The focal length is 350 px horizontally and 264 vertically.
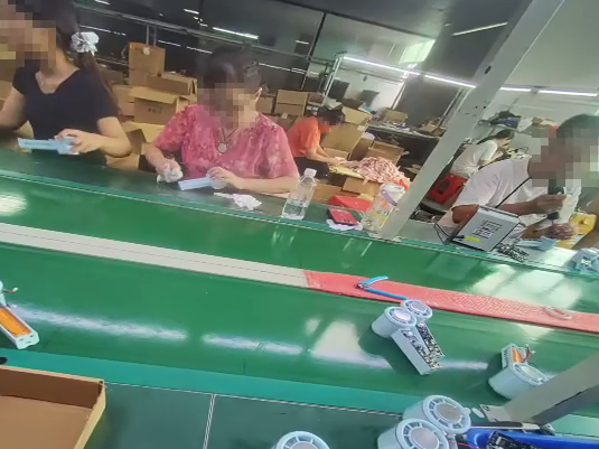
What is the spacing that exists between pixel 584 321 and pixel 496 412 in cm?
60.1

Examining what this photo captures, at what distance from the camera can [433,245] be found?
115.4cm

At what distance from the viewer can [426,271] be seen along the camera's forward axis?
4.742ft

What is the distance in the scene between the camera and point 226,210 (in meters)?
1.084

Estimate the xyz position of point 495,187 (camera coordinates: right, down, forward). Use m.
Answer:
(0.750, -0.165, 1.589)

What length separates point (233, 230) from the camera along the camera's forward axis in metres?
1.400

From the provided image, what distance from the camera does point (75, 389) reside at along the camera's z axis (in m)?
0.295

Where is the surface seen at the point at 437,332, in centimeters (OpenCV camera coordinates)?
(30.9, 32.2, 78.8)

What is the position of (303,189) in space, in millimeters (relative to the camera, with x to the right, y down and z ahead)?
(5, -138, 1191)

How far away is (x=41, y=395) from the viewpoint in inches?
11.63

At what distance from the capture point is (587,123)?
5.079ft

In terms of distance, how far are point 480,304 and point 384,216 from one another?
1.433ft

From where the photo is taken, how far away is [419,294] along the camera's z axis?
2.688 ft

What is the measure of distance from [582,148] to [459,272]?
0.816 meters

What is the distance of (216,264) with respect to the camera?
2.330 feet
